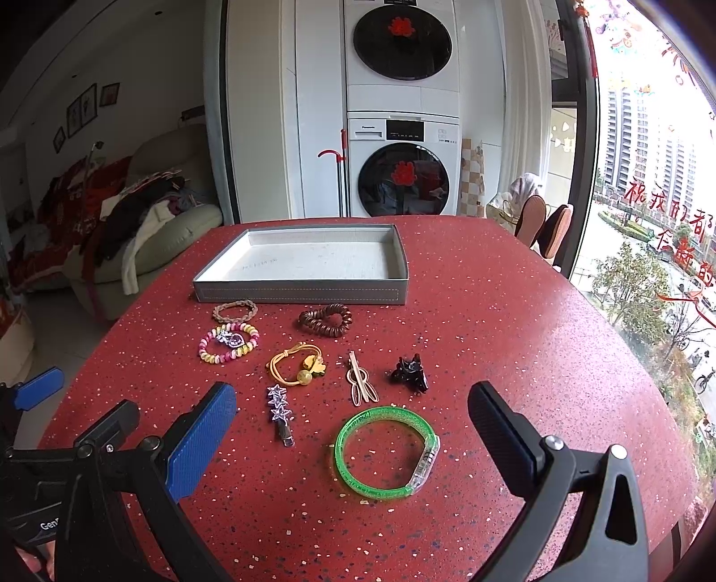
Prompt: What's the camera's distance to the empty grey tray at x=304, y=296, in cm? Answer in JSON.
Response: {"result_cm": 33.7}

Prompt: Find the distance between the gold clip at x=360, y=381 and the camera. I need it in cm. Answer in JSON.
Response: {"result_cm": 23.9}

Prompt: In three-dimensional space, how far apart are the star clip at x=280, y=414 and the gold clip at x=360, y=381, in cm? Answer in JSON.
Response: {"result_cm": 7.7}

